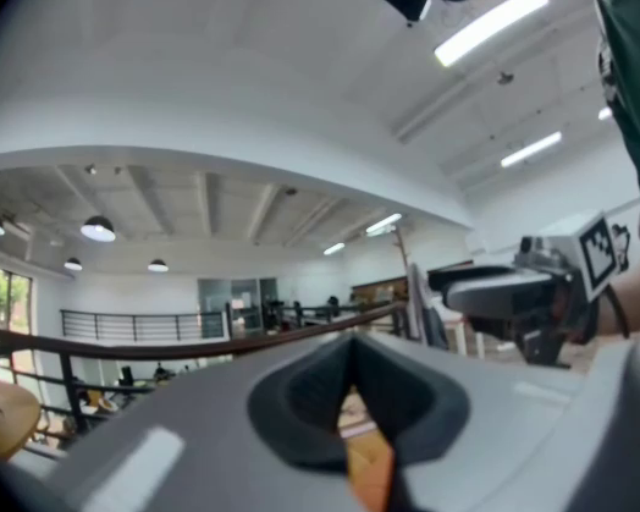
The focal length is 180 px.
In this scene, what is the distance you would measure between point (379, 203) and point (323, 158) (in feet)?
2.726

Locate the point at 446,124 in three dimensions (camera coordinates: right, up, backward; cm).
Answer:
(203.2, 219.2, -214.8)

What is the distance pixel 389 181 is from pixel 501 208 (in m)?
3.533

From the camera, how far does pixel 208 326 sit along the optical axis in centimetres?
537.6

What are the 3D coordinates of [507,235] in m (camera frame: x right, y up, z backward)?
(4.195, 0.398, -2.866)

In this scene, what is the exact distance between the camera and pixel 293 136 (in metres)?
1.393

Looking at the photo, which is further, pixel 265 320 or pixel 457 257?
pixel 265 320

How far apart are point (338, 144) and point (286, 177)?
72.4 centimetres

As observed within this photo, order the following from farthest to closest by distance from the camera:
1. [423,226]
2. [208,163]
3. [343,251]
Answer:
[343,251], [423,226], [208,163]

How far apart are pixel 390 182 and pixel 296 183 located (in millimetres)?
1141

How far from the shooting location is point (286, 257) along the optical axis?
680.4cm

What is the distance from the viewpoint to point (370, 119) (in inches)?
84.16

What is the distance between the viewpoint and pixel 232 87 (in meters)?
1.191

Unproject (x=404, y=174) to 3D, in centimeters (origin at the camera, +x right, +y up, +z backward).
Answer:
(113.5, 111.7, -217.4)

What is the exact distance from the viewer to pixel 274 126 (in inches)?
51.94

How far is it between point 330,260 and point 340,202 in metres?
3.293

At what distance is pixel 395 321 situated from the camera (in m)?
1.760

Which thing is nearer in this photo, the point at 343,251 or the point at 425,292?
the point at 425,292

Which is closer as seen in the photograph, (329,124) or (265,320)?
(329,124)

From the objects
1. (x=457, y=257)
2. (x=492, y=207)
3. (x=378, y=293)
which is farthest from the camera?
(x=378, y=293)

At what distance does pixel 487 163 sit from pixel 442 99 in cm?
203.4

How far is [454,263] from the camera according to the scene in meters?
4.163

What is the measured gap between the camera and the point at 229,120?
1134 millimetres
